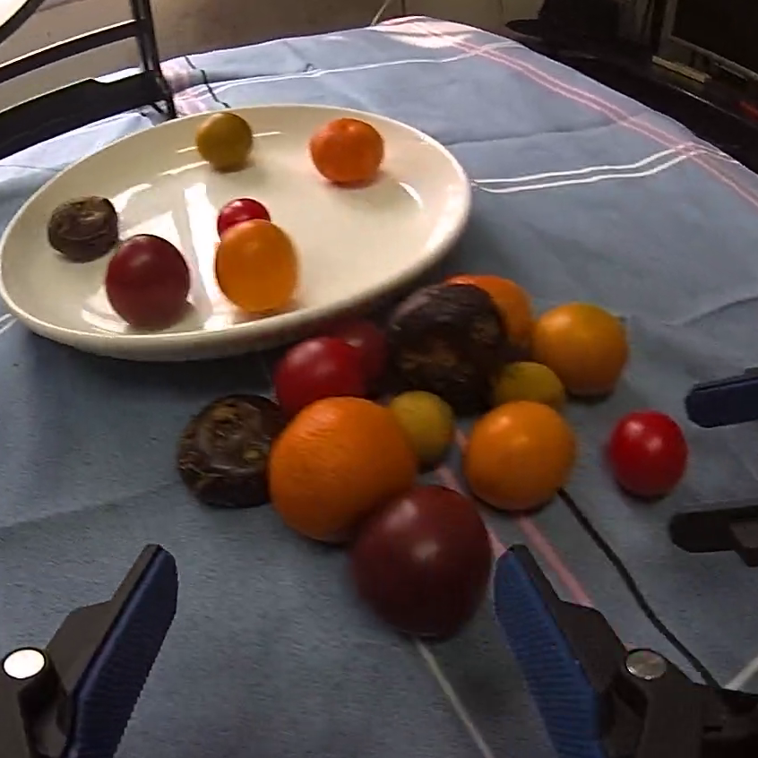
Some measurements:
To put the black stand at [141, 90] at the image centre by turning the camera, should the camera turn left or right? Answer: left
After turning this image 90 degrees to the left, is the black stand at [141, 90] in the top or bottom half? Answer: bottom
